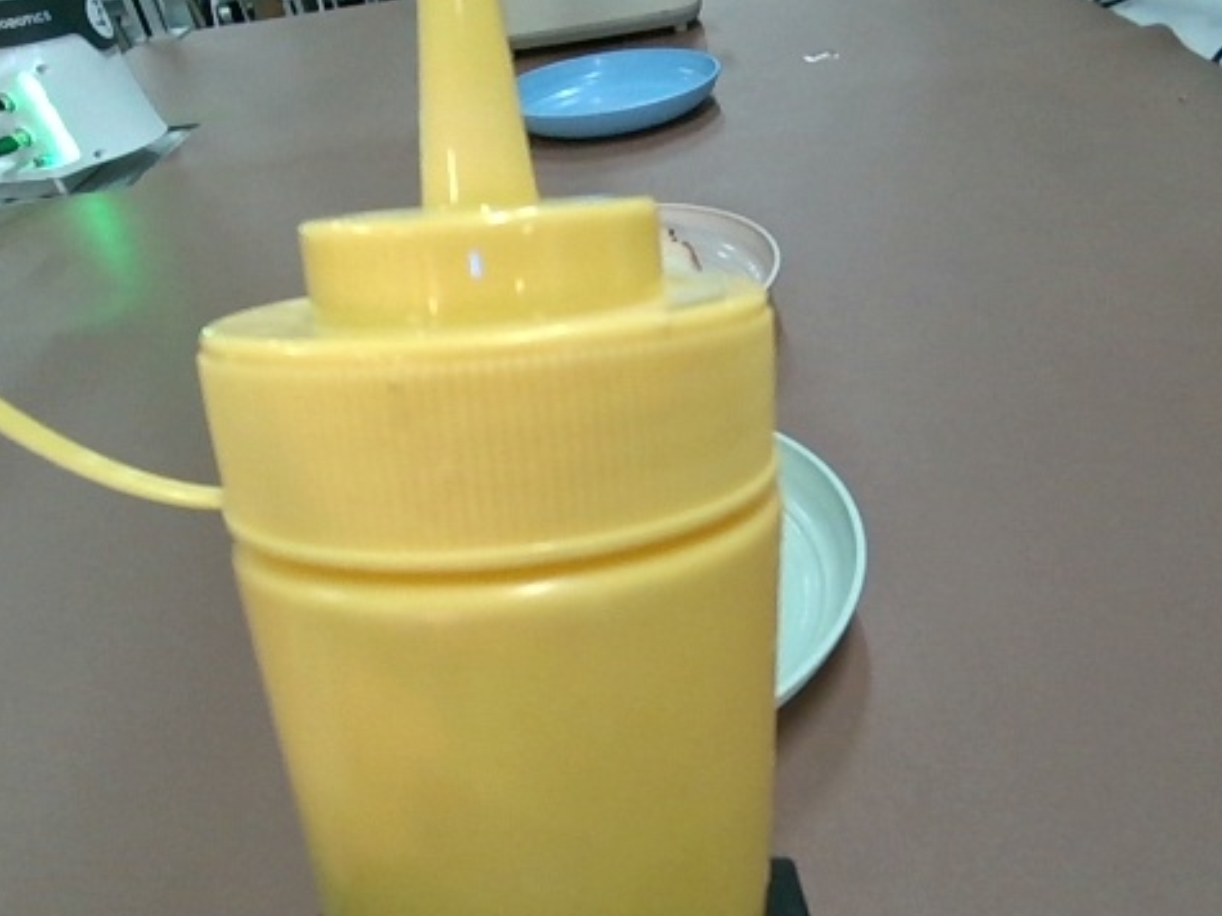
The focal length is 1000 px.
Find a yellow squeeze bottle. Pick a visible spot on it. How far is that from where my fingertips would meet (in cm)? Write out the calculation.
Where the fingertips would meet: at (583, 909), depth ≈ 16.4 cm
Yellow squeeze bottle: at (497, 446), depth ≈ 7.6 cm
Forward = object depth - fingertip depth = 7.6 - 16.4 = -8.8 cm
Right of the fingertips ≈ -0.1 cm
Down from the fingertips ≈ -6.7 cm
Straight-line distance = sqrt(forward^2 + right^2 + down^2) = sqrt((-8.8)^2 + (-0.1)^2 + (-6.7)^2) = 11.1 cm
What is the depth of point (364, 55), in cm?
118.8
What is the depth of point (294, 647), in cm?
8.5
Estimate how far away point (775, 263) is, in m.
0.545
